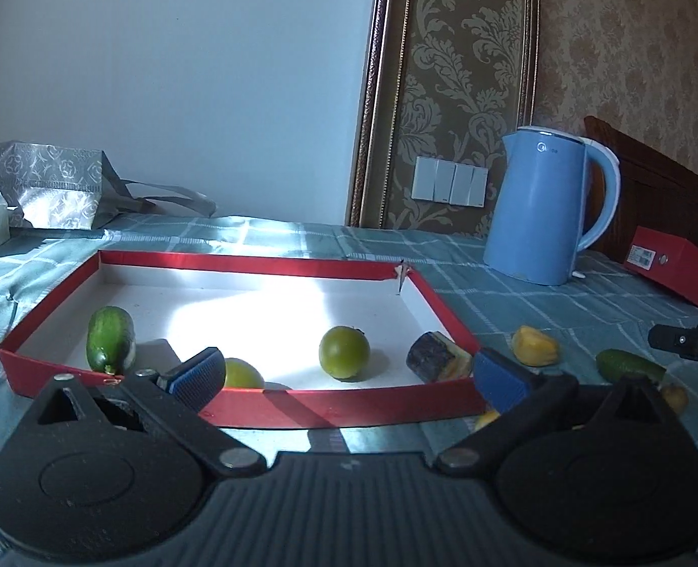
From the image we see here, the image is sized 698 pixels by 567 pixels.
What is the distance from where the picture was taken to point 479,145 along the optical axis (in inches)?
29.31

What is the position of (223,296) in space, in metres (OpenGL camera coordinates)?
(-0.114, -0.013, -0.332)

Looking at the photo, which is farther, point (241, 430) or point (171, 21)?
point (171, 21)

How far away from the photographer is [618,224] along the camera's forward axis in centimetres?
79.2

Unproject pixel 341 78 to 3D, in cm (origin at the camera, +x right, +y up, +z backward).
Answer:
(-1.5, 41.0, -67.4)

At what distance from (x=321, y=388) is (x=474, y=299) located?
25.0 centimetres

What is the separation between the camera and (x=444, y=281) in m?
0.464

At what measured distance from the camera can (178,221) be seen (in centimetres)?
56.4

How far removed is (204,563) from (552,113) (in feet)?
3.442

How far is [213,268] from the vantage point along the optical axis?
0.343 metres

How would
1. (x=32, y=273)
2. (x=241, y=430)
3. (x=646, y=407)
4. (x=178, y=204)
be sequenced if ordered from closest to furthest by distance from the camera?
1. (x=646, y=407)
2. (x=241, y=430)
3. (x=32, y=273)
4. (x=178, y=204)

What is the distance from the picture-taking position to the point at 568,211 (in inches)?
19.07

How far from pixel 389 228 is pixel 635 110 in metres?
0.937

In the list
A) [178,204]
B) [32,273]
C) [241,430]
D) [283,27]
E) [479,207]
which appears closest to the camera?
[241,430]

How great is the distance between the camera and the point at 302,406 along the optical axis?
0.627 ft

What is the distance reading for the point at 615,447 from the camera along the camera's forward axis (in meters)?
0.054

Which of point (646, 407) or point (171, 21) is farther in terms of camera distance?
point (171, 21)

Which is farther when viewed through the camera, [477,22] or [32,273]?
[477,22]

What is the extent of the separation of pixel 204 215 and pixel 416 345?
19.33 inches

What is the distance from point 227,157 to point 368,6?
428 mm

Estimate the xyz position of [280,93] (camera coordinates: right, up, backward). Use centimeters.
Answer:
(-13.9, 38.1, -68.1)

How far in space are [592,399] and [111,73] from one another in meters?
0.926

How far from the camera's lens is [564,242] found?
0.497m
